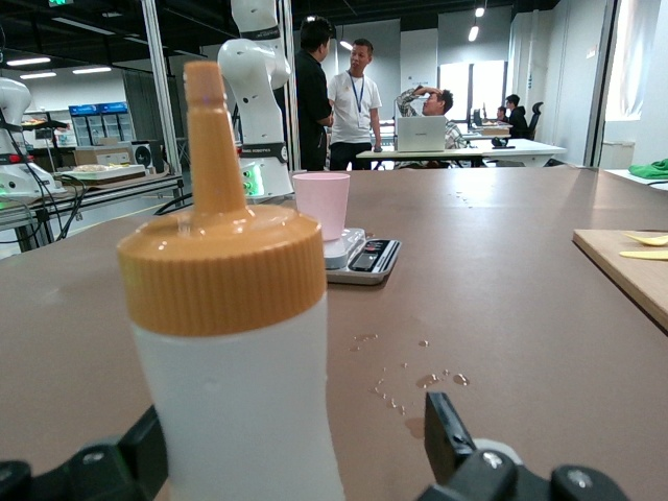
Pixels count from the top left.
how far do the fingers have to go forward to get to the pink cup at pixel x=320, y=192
That'd be 357 mm.

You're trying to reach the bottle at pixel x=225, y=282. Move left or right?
Looks like left.

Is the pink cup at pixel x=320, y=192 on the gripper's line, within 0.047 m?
Nope

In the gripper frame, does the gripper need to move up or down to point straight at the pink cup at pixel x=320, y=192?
Go up.

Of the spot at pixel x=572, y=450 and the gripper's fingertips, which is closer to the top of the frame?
The gripper's fingertips are nearer the top of the frame than the spot at pixel x=572, y=450.

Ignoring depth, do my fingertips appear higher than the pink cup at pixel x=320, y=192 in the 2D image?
Nope.

